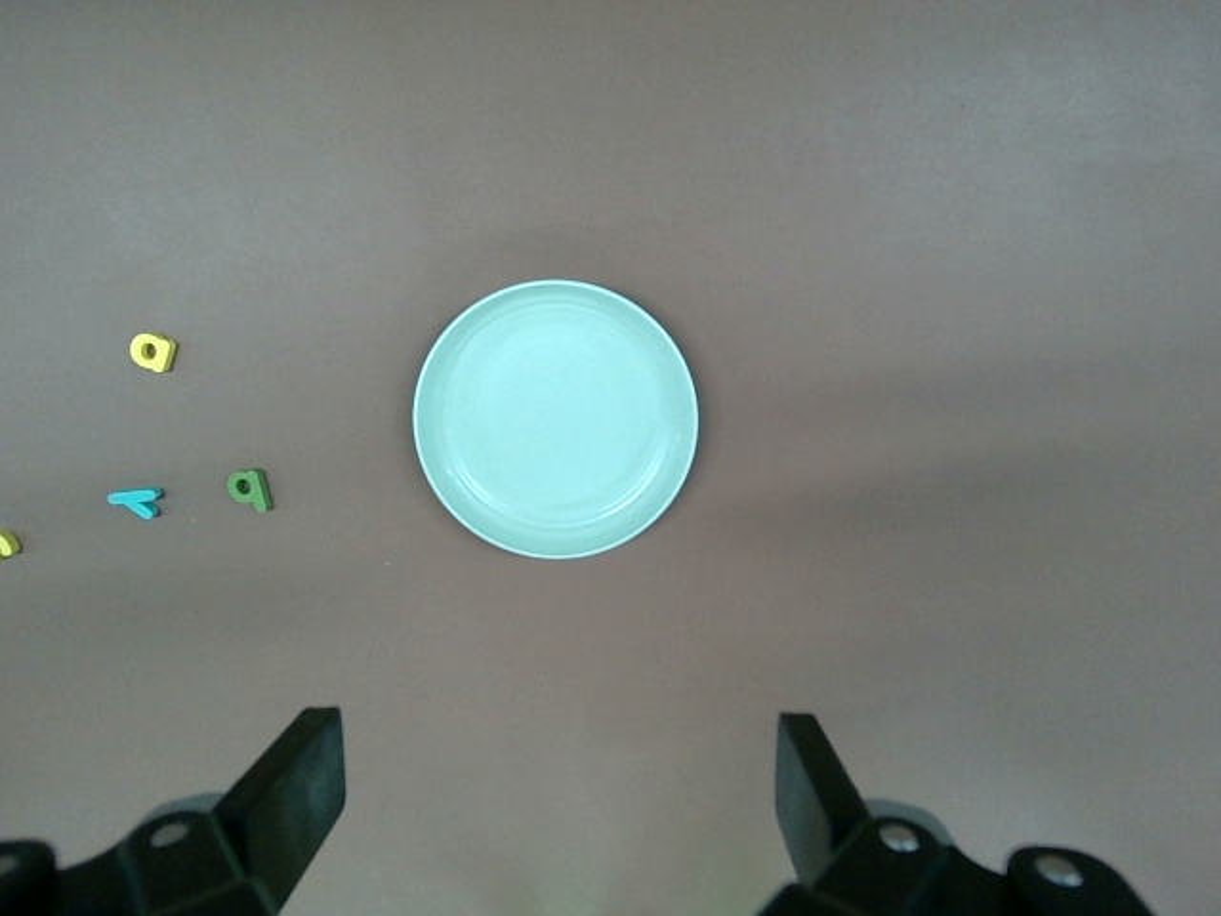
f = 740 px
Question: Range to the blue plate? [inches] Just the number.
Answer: 21.1

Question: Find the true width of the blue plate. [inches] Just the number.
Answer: 7.8

